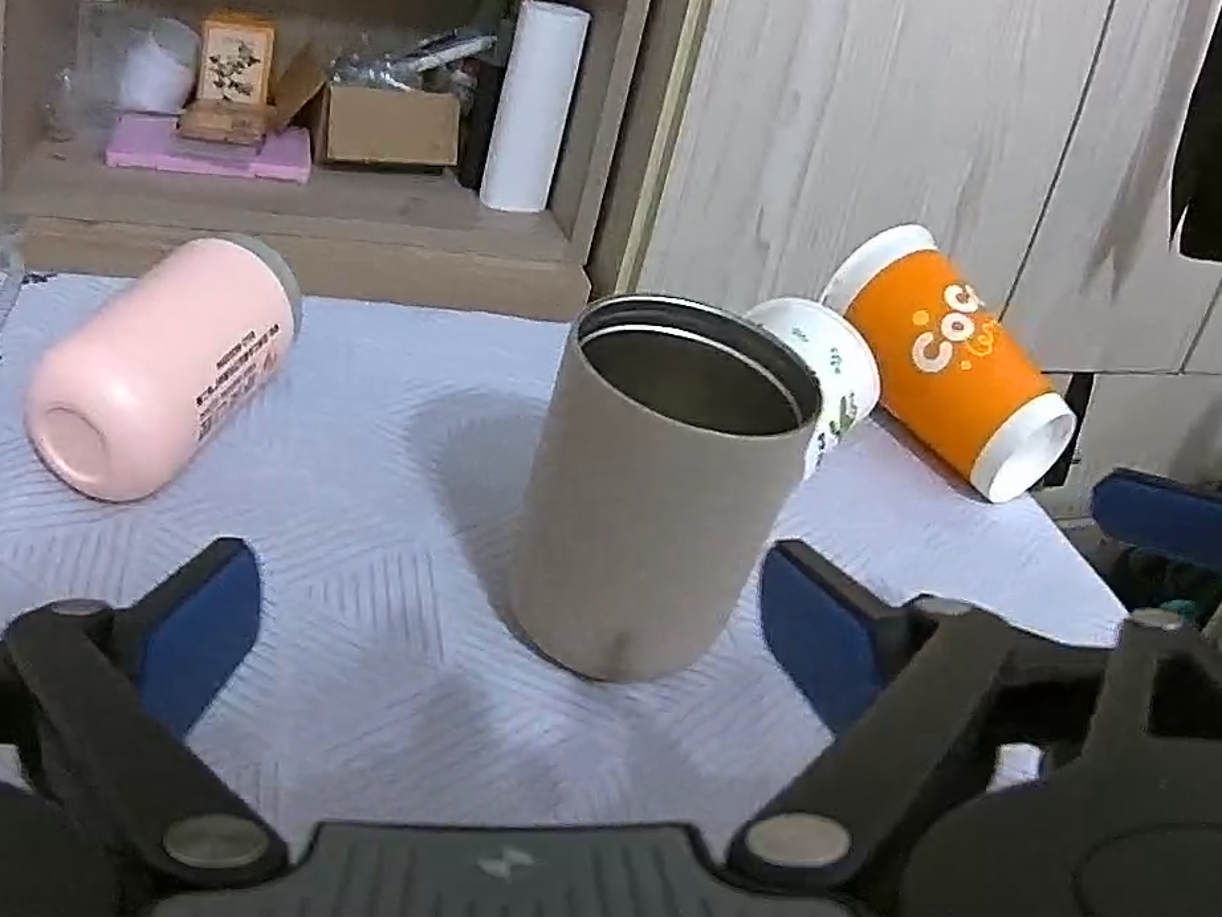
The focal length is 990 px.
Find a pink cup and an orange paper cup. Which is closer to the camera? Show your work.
Pink cup: at (158, 369), depth ≈ 30.9 cm
Orange paper cup: at (953, 362), depth ≈ 43.8 cm
Comparison: 30.9 < 43.8
Answer: pink cup
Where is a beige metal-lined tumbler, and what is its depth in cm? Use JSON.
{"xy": [655, 481], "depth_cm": 25.4}
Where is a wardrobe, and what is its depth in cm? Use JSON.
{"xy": [1019, 37], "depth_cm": 71.0}
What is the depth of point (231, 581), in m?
0.12
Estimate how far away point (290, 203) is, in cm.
78.0
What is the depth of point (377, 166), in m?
0.86
